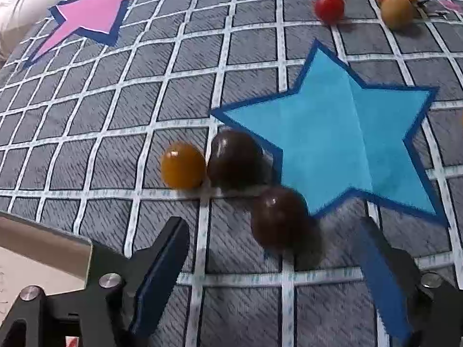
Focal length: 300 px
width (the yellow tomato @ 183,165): 0.022 meters
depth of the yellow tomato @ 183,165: 0.134 meters
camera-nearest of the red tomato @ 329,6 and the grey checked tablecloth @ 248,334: the grey checked tablecloth
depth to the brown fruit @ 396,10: 0.183 meters
